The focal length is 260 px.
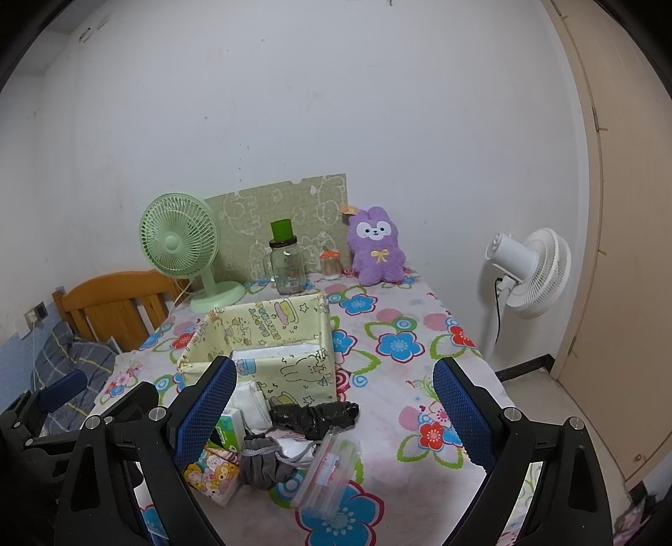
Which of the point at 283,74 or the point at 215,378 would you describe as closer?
the point at 215,378

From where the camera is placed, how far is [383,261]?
0.63 m

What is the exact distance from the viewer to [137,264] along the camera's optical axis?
2.436ft

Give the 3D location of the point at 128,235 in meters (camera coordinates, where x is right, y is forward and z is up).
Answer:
(-0.738, 0.699, 0.187)

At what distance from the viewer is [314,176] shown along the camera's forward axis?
677mm

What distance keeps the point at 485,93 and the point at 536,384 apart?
53.51 inches

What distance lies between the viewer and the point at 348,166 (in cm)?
67.0

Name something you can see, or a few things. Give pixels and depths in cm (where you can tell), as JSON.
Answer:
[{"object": "white fan", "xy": [529, 274], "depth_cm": 59.1}, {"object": "clear plastic packet", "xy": [329, 475]}]

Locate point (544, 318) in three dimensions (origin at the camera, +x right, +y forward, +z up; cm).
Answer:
(98.6, 91.3, -14.5)

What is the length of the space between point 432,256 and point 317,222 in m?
0.38

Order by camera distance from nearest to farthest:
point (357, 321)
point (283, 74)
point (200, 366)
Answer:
point (200, 366) < point (357, 321) < point (283, 74)

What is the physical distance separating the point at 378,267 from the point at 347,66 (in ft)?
1.95

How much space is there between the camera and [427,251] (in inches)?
30.41

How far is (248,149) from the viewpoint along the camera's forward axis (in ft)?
2.08

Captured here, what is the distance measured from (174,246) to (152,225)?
82 mm

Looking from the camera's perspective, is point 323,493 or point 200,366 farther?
point 200,366

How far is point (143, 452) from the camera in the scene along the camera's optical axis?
46mm

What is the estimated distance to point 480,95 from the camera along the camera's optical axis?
0.56 m
